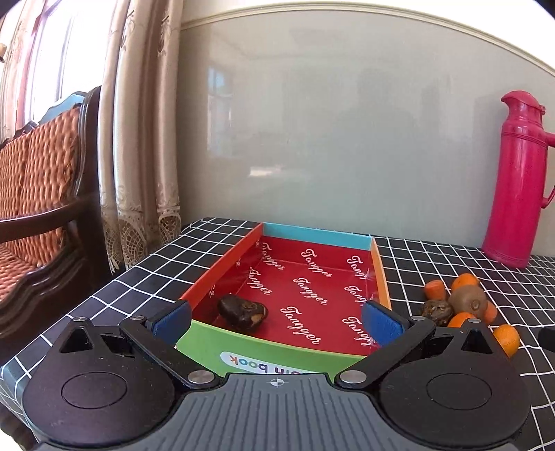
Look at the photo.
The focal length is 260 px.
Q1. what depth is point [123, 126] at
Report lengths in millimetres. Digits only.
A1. 446

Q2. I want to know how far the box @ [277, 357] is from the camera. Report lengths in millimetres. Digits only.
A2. 152

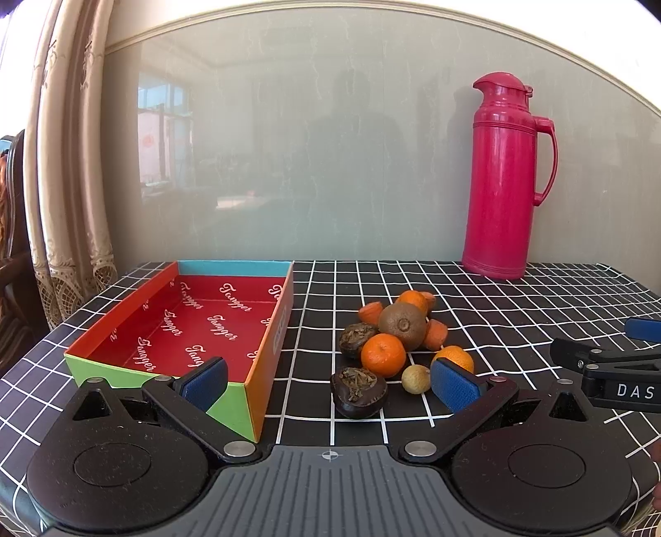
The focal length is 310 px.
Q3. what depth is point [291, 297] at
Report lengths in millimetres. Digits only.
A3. 354

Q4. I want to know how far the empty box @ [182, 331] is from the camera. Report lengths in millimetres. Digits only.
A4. 315

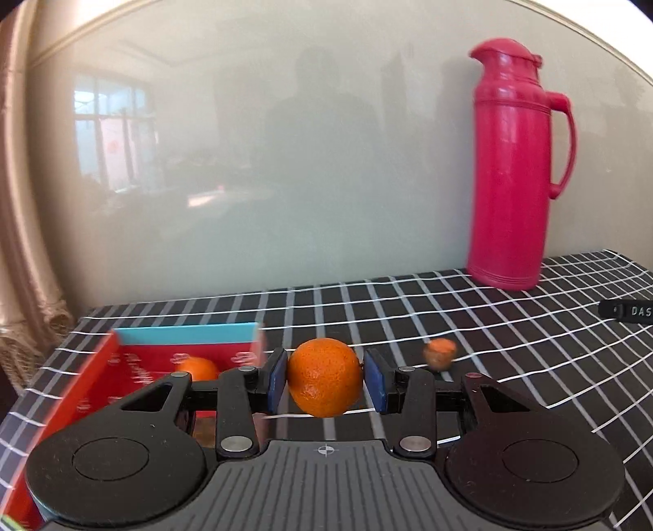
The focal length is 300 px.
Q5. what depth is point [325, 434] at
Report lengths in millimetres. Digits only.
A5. 214

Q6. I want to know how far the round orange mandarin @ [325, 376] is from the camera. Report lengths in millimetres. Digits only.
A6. 119

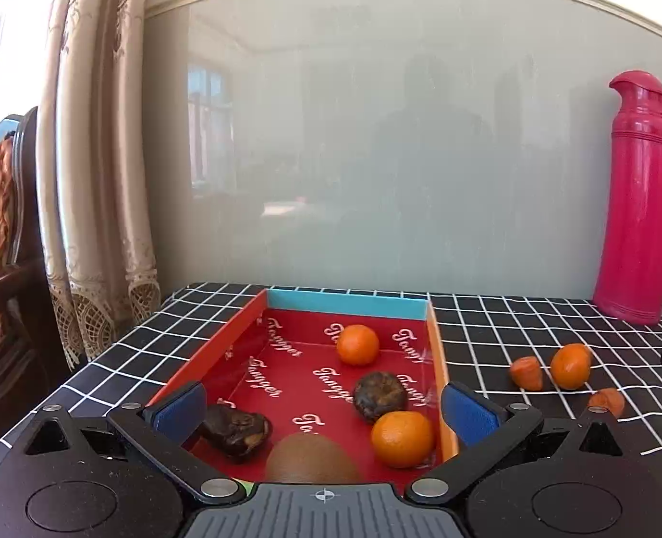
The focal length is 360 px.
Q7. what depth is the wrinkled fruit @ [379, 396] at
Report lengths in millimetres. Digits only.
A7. 234

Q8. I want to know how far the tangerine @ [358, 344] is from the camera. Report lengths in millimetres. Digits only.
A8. 302

